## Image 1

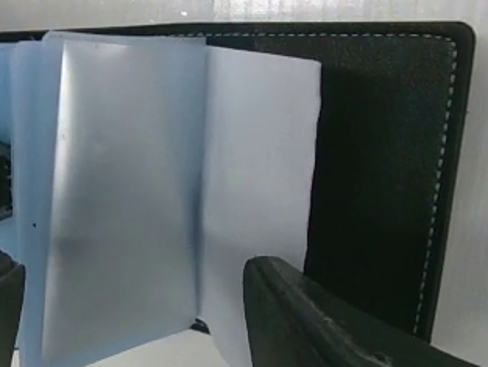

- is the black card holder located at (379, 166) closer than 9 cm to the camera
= no
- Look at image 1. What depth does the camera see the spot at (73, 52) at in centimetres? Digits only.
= 15.1
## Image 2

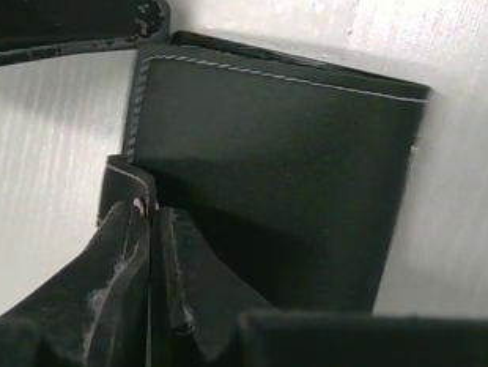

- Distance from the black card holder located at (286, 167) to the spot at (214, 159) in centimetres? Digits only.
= 1.9
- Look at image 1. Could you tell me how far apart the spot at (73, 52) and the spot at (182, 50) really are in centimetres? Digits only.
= 3.0
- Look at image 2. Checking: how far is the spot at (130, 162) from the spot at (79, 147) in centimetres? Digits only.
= 3.9
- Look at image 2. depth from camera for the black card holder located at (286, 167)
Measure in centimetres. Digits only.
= 16.5
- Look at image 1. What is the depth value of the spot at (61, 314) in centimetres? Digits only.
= 16.8
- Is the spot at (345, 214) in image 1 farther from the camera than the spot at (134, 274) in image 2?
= yes
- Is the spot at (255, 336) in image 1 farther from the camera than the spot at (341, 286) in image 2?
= no
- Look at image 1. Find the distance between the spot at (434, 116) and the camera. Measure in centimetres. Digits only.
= 16.5
